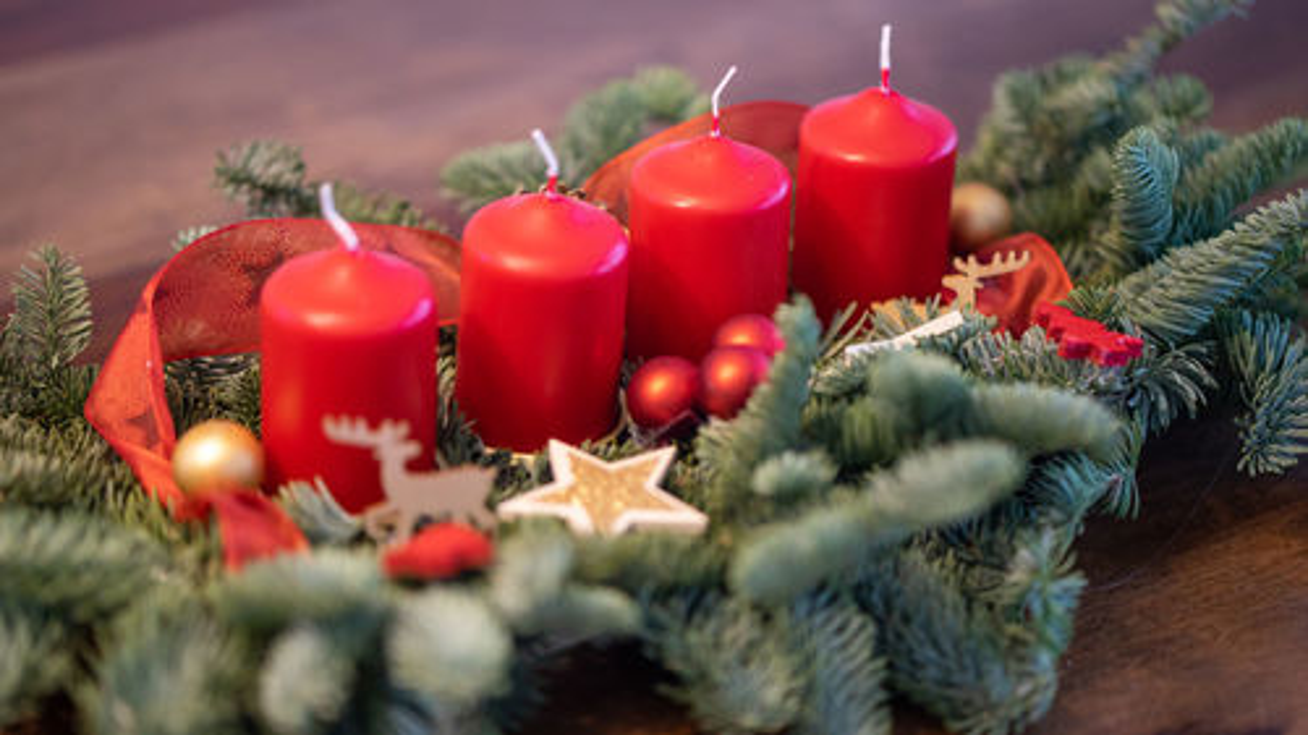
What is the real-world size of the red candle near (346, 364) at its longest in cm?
about 7.4 centimeters
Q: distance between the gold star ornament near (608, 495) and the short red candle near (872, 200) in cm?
about 13.2 centimeters
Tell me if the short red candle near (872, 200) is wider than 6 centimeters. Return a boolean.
false
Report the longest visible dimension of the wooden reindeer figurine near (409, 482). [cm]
about 4.5 centimeters
